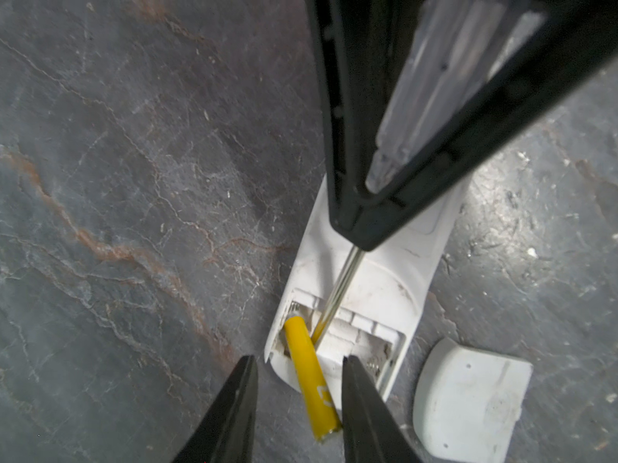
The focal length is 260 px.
If you measured straight from the spot at pixel (x=325, y=325) to the spot at pixel (x=202, y=229) with a ruler, what would you get?
2.8 inches

Length of the straight line joining the spot at pixel (x=269, y=386) and the spot at pixel (x=164, y=196)?
4.1 inches

camera to the spot at pixel (x=202, y=229) distance pls
5.0 inches

So how far away from us is the spot at pixel (x=25, y=421) in this picture?
5.5 inches

checking depth order, the spot at pixel (x=269, y=386) or the spot at pixel (x=325, y=325) nearer the camera?
the spot at pixel (x=325, y=325)

How far is the spot at pixel (x=245, y=70) from where the picture was taken?
4.7 inches

What's the z-distance of the spot at pixel (x=68, y=328) from the camera?
5.3 inches

Estimate the distance from the camera to the spot at pixel (x=164, y=196).
4.9 inches

